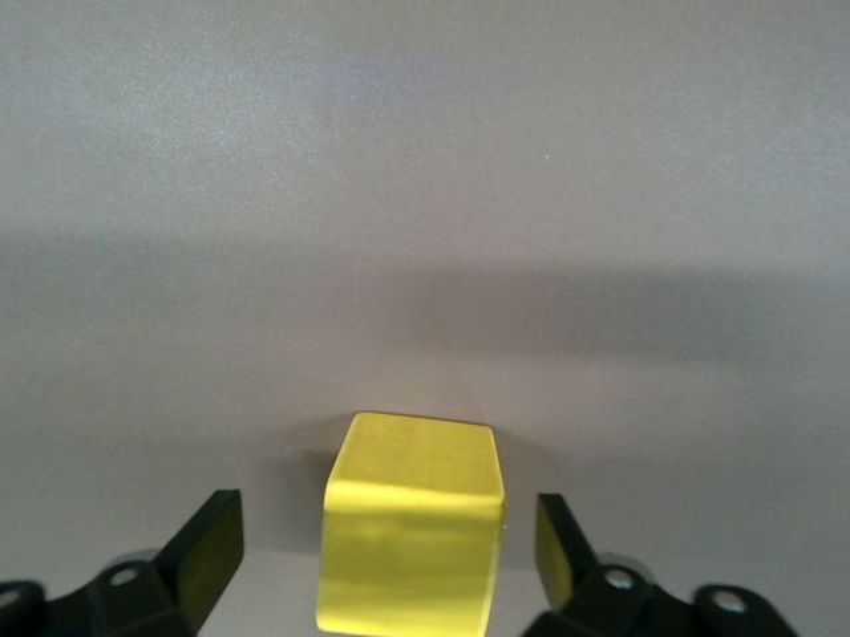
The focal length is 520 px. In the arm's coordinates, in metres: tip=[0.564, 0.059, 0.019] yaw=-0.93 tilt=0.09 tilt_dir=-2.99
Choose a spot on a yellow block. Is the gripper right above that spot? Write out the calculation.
Yellow block: at (415, 494)
Spot straight below the gripper: (394, 507)
Gap right in the image: about 0.008 m
Gap up in the image: about 0.015 m
Image right, in the arm's axes = (cos(yaw), sin(yaw)) = (cos(-0.93), sin(-0.93)) = (0.598, -0.802)
Image up, in the arm's axes = (-sin(yaw), cos(yaw)) = (0.802, 0.598)
Move = gap right * image right + gap up * image up = 0.008 * (0.598, -0.802) + 0.015 * (0.802, 0.598) = (0.017, 0.003) m
Goal = tip + move = (0.564, 0.059) + (0.017, 0.003) = (0.581, 0.062) m
Length of the move = sqrt(0.017^2 + 0.003^2) = 0.017 m
Lined up (within 0.02 m)? 0.017 < 0.02, so yes
